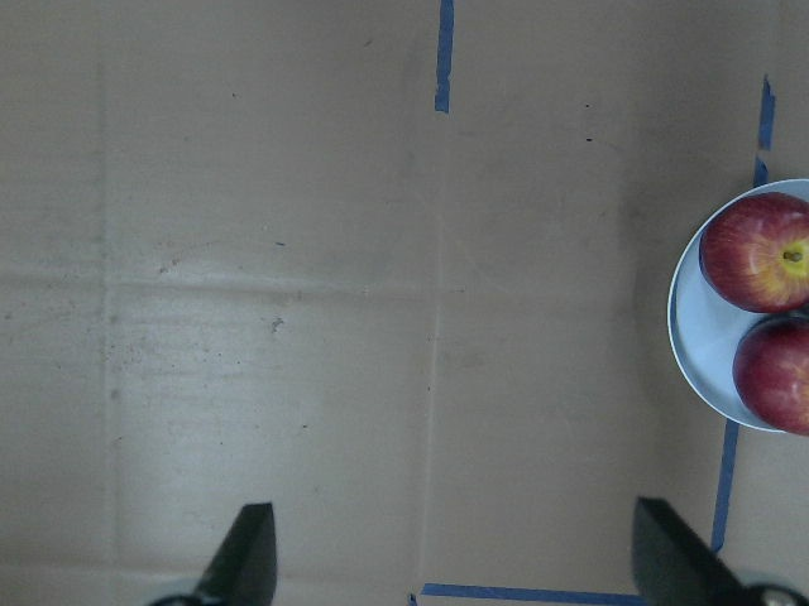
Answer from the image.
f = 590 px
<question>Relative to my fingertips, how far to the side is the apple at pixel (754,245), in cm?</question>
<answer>right 20.2 cm</answer>
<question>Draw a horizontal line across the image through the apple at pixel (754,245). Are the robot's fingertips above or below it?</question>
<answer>below</answer>
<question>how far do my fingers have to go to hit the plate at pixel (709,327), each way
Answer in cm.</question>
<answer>right 20.8 cm / up 1.3 cm / forward 27.6 cm</answer>
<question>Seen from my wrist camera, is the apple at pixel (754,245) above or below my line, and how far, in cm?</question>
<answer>up 7.3 cm</answer>
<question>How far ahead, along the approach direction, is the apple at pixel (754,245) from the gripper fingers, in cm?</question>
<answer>about 21.4 cm</answer>
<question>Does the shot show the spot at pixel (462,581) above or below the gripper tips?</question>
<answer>below</answer>
